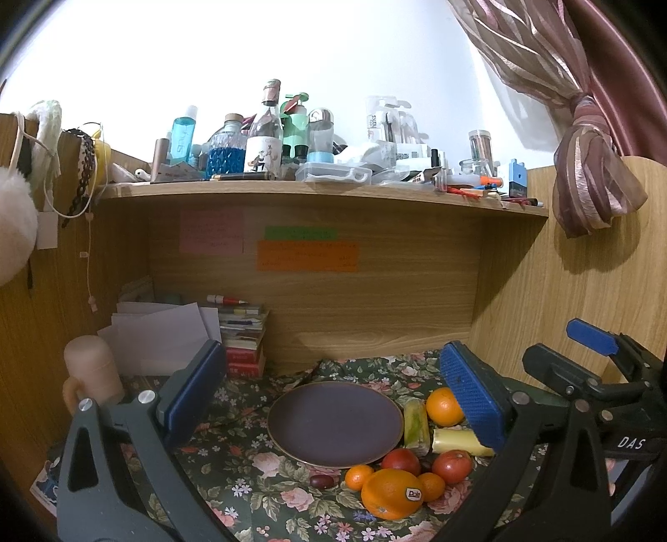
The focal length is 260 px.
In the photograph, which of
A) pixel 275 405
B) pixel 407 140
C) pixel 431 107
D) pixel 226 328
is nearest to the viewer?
pixel 275 405

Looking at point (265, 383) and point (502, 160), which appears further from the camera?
point (502, 160)

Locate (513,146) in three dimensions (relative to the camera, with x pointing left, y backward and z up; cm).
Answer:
(-43.2, -45.3, 29.6)

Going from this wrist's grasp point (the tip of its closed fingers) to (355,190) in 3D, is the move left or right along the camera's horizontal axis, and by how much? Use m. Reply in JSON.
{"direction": "right", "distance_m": 0.026}

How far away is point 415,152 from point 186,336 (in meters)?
0.54

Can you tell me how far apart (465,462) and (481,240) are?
20.16 inches

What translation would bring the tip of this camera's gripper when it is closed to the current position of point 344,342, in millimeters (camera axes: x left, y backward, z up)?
(-25, -426, -129)

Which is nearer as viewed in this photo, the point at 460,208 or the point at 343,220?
the point at 460,208

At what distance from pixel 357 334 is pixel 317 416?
0.24 metres

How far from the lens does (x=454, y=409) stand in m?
0.30

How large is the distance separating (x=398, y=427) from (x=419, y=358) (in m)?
0.27

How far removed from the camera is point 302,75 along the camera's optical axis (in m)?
0.46

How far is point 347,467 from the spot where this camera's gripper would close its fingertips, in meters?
0.22

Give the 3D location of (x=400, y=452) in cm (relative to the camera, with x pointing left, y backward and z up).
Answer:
(-7.6, -23.0, -20.8)

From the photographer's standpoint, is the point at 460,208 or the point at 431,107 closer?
the point at 460,208

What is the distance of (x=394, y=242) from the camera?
0.54 m

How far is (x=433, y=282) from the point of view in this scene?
56.4cm

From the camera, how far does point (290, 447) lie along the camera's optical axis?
0.27 m

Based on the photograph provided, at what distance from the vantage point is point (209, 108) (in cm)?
44.6

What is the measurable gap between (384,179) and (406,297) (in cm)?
32.1

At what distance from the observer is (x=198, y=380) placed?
75mm

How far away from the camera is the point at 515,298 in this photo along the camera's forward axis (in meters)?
0.44

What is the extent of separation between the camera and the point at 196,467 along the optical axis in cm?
19.9

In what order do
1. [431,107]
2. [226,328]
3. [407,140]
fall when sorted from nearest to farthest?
[226,328] < [407,140] < [431,107]

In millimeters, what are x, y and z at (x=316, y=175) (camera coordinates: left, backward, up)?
(20, -279, 107)

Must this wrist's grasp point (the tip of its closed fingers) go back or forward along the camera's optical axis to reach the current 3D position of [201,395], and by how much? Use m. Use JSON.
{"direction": "back", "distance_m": 0.056}

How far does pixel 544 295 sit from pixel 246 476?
548 mm
